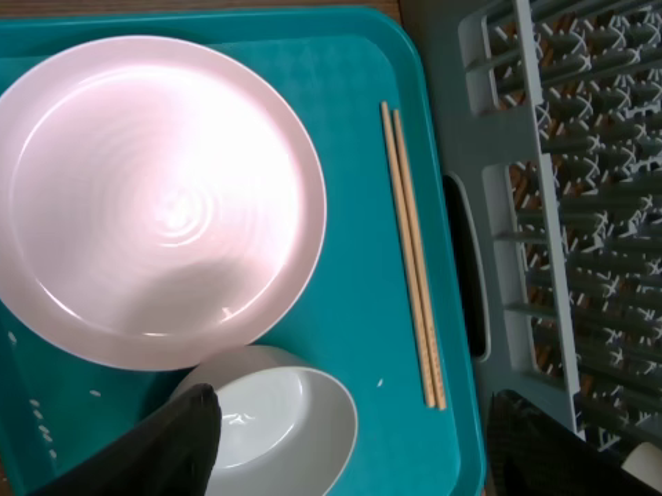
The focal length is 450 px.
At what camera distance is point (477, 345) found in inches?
13.93

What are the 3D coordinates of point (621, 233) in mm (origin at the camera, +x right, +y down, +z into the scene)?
(281, -14, 415)

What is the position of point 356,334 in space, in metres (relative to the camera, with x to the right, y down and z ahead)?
(0.019, 0.064, 0.332)

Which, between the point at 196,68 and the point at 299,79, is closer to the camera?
the point at 196,68

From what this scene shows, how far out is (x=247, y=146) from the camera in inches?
11.19

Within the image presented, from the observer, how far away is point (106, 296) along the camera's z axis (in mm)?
263

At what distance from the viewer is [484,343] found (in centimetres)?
34.7

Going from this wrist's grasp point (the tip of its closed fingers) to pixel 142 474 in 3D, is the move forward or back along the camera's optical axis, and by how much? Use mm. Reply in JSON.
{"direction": "back", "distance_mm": 30}

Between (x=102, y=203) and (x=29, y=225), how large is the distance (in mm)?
37

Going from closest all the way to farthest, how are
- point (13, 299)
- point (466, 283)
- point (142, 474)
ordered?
point (142, 474) → point (13, 299) → point (466, 283)

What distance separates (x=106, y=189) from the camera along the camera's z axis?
0.861 ft

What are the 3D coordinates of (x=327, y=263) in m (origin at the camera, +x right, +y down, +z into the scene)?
(-0.002, 0.011, 0.320)

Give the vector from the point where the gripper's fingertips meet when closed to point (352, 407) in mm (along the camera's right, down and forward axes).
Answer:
(9, 63, 176)

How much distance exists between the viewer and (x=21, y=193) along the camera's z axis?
9.66 inches

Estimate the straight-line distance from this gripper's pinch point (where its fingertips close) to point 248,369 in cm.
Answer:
16.3

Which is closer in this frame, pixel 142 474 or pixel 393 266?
pixel 142 474

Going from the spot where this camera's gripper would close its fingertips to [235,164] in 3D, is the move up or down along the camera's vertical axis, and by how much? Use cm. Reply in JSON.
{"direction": "up", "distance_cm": 8.6}

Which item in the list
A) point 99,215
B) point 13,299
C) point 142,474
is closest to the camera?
point 142,474

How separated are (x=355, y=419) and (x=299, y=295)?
0.090 m

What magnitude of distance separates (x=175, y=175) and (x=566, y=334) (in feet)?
0.868

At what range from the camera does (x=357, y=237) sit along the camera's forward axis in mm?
328

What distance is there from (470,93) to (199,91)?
175mm

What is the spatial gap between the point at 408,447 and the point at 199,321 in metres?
0.199

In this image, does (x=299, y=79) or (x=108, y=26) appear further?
(x=299, y=79)

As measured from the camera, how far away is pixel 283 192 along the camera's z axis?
0.965 feet

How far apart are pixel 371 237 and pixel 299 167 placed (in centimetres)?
7.8

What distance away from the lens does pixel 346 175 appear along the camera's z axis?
1.057 feet
